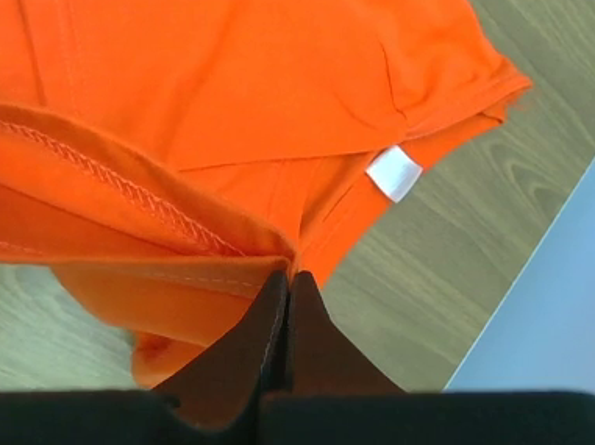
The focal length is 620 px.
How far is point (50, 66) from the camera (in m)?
0.283
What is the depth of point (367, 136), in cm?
34.8
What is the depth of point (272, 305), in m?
0.120
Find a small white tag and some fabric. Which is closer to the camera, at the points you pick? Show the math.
Small white tag: at (392, 170), depth: about 36.4 cm
Fabric: at (121, 56), depth: about 29.3 cm
Compare the depths: 29.3 < 36.4
Answer: fabric
